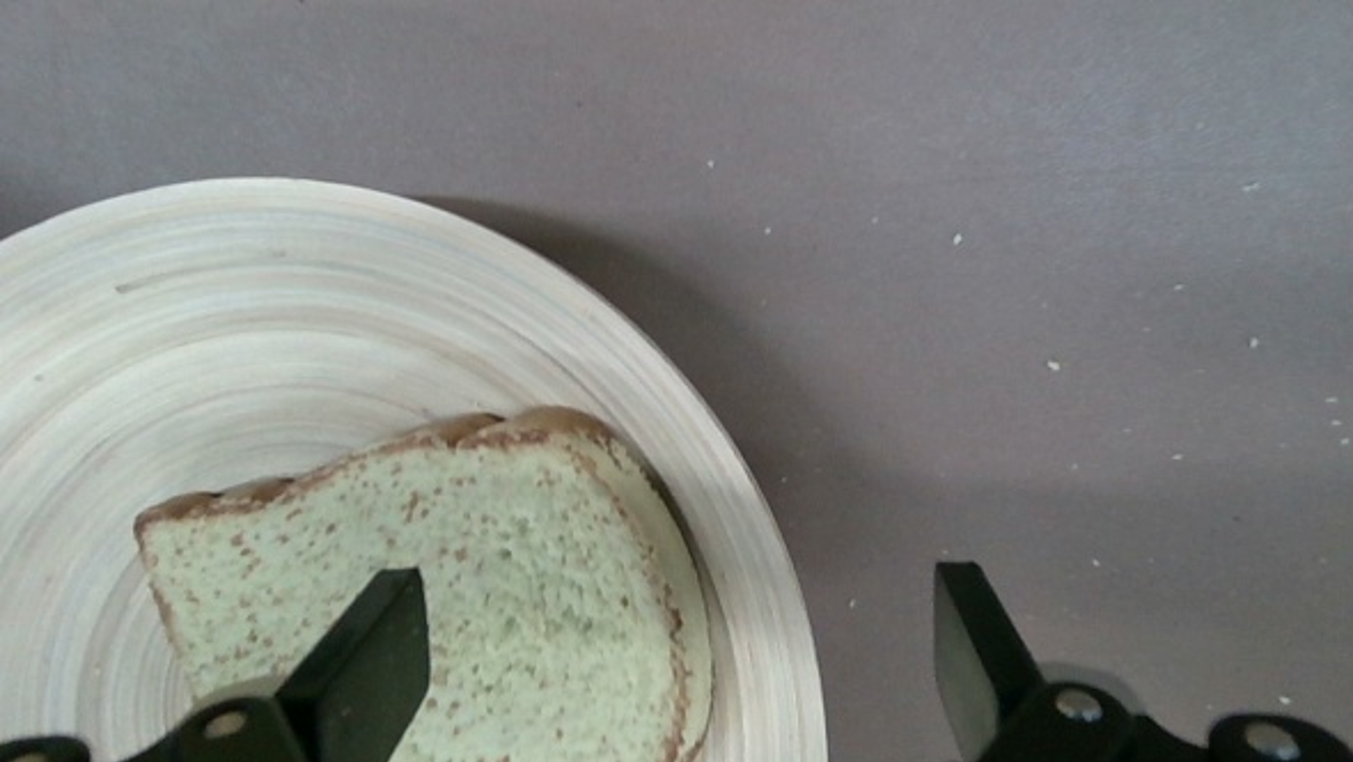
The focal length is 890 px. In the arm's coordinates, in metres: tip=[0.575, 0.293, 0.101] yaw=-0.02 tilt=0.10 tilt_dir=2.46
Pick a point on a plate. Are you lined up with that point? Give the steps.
Plate: pixel (207, 336)
Spot straight below the gripper: (709, 494)
Gap right in the picture ≈ -0.135 m
Gap up in the picture ≈ 0.036 m
Picture right, in the arm's axes = (cos(yaw), sin(yaw)) = (cos(-0.02), sin(-0.02)) = (1.000, -0.020)
Picture up, in the arm's axes = (-sin(yaw), cos(yaw)) = (0.020, 1.000)
Move = gap right × picture right + gap up × picture up = -0.135 × (1.000, -0.020) + 0.036 × (0.020, 1.000) = (-0.134, 0.039) m
Goal = tip + move = (0.575, 0.293) + (-0.134, 0.039) = (0.441, 0.332) m
Length of the move = √((-0.134)² + 0.039²) = 0.140 m
Lined up (within 0.02 m)? 0.140 ≥ 0.02, so no
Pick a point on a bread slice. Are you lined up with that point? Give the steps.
Bread slice: pixel (567, 698)
Spot straight below the gripper: (709, 494)
Gap right in the picture ≈ -0.035 m
Gap up in the picture ≈ -0.051 m
Picture right, in the arm's axes = (cos(yaw), sin(yaw)) = (cos(-0.02), sin(-0.02)) = (1.000, -0.020)
Picture up, in the arm's axes = (-sin(yaw), cos(yaw)) = (0.020, 1.000)
Move = gap right × picture right + gap up × picture up = -0.035 × (1.000, -0.020) + (-0.051) × (0.020, 1.000) = (-0.036, -0.050) m
Goal = tip + move = (0.575, 0.293) + (-0.036, -0.050) = (0.539, 0.243) m
Length of the move = √((-0.036)² + (-0.050)²) = 0.062 m
Lined up (within 0.02 m)? 0.062 ≥ 0.02, so no
